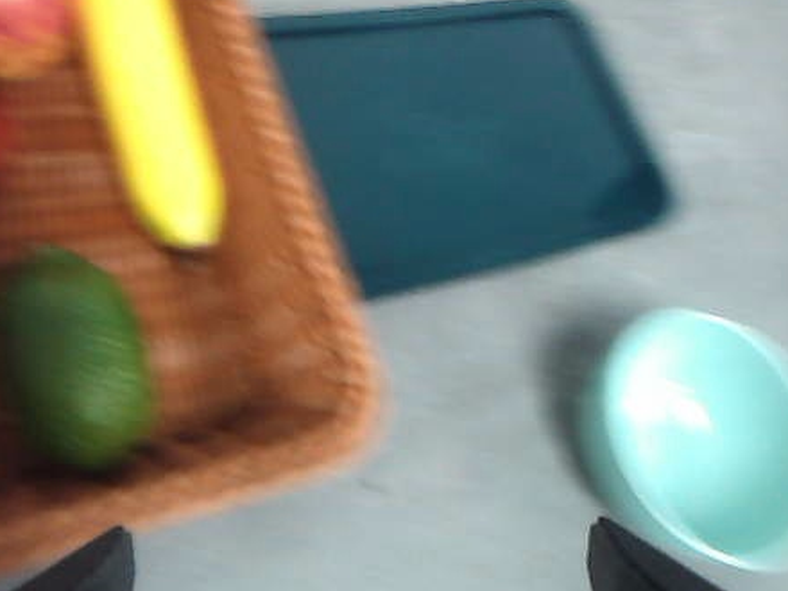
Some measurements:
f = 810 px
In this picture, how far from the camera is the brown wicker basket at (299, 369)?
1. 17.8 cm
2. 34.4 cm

2. 34.4 cm

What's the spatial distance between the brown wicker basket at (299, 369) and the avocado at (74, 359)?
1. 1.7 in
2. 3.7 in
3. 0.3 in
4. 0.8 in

2. 3.7 in

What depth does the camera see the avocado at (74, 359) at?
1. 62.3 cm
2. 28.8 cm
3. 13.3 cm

2. 28.8 cm

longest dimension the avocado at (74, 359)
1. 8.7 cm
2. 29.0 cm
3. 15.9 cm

1. 8.7 cm

